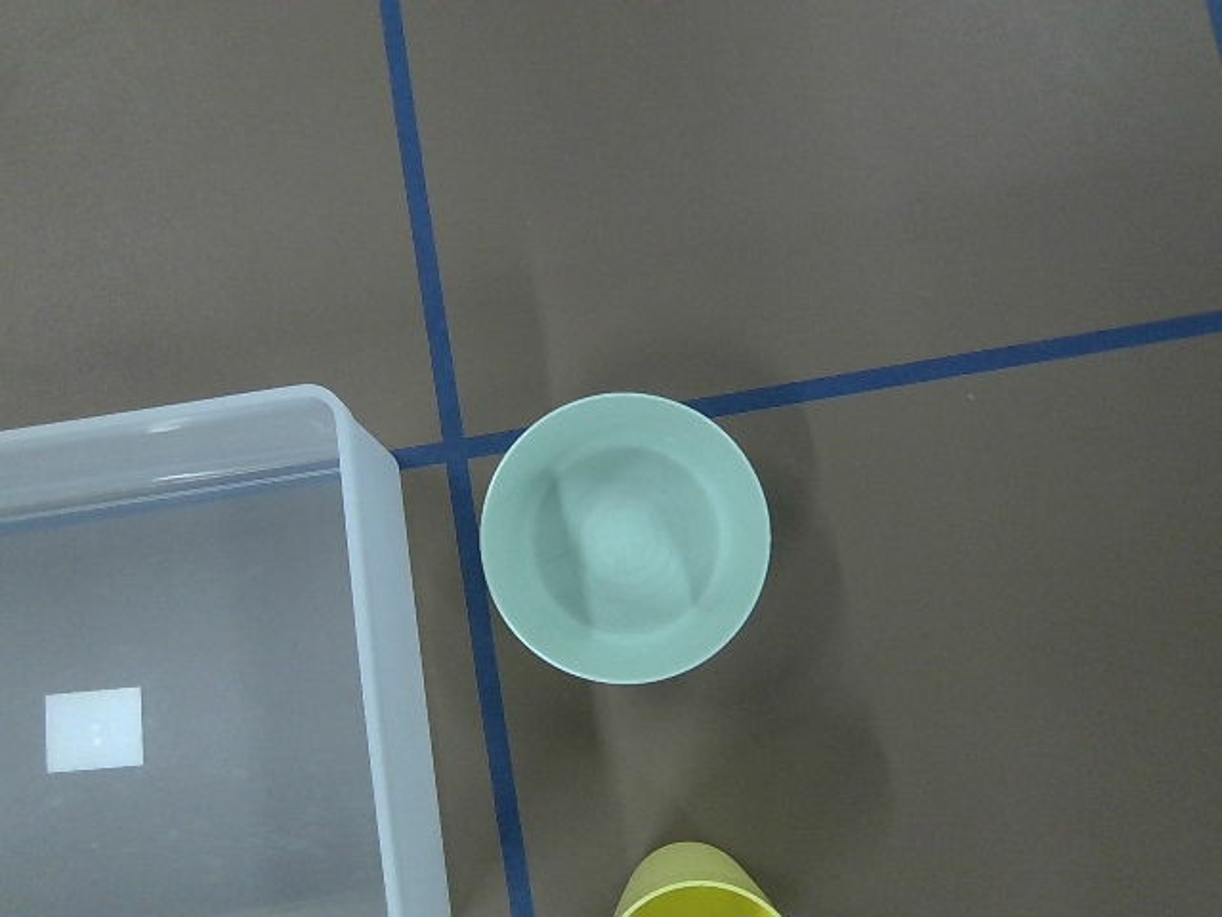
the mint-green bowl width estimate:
0.12 meters
